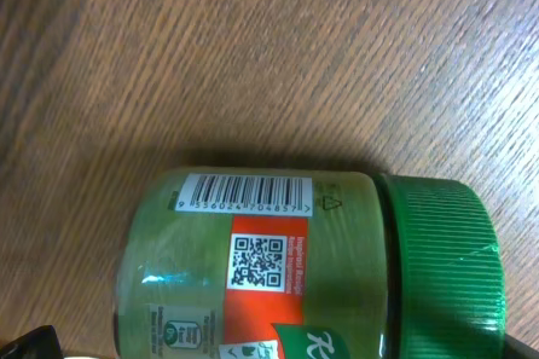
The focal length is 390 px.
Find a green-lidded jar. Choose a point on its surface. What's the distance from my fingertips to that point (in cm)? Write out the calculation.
Where the fingertips would meet: pixel (268, 347), depth: about 9.5 cm
Green-lidded jar: pixel (312, 278), depth: about 8.6 cm
Ahead = object depth - fingertip depth = 8.6 - 9.5 = -0.9 cm
Right of the fingertips: about 1.0 cm
Down from the fingertips: about -1.8 cm
Distance = sqrt(ahead^2 + right^2 + down^2) = sqrt((-0.9)^2 + 1.0^2 + (-1.8)^2) = 2.2 cm
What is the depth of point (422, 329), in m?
0.082
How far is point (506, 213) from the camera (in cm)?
13.8
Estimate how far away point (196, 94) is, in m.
0.130
